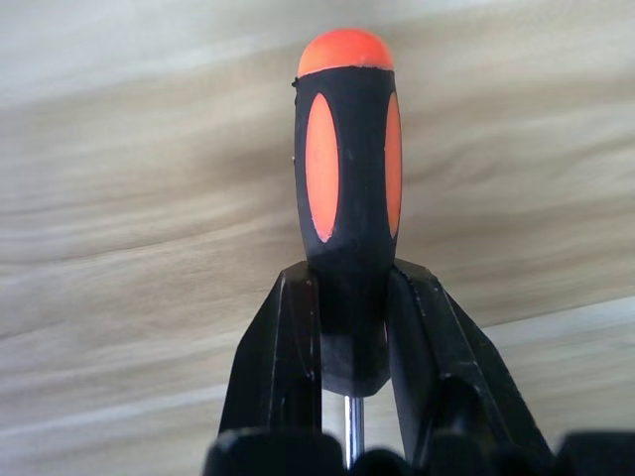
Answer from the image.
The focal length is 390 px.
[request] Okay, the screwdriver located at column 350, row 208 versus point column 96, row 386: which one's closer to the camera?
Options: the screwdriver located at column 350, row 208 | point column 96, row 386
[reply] the screwdriver located at column 350, row 208
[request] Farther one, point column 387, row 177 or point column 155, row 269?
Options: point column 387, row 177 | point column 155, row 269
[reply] point column 155, row 269
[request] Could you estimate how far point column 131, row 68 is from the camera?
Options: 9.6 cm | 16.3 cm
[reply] 16.3 cm
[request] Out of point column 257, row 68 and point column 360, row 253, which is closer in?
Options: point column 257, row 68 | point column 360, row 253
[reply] point column 360, row 253
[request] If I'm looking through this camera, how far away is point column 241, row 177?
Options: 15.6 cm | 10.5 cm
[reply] 15.6 cm
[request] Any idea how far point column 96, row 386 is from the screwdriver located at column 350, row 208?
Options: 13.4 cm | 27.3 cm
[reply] 13.4 cm
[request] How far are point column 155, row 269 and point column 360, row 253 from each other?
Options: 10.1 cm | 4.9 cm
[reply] 10.1 cm
